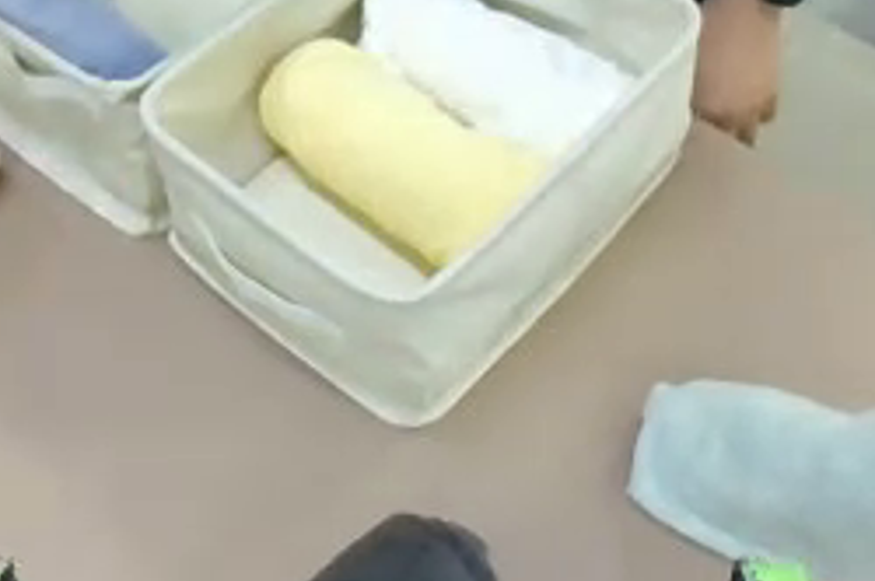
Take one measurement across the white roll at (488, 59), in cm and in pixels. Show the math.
Actual span ≈ 7.4 cm
Opposite edges: (460, 116), (510, 16)
Span in the image = √((510 − 460)² + (116 − 16)²) = 112 px
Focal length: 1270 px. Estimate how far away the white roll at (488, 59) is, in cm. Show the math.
Distance from the camera = focal length × actual span ÷ span in the image = 1270 × 7.4 ÷ 112 = 83.9 cm
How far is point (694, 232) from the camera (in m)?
0.799
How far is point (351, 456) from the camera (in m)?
0.721
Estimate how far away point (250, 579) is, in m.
0.678
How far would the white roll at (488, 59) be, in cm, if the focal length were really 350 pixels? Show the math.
Distance from the camera = focal length × actual span ÷ span in the image = 350 × 7.4 ÷ 112 = 23.1 cm
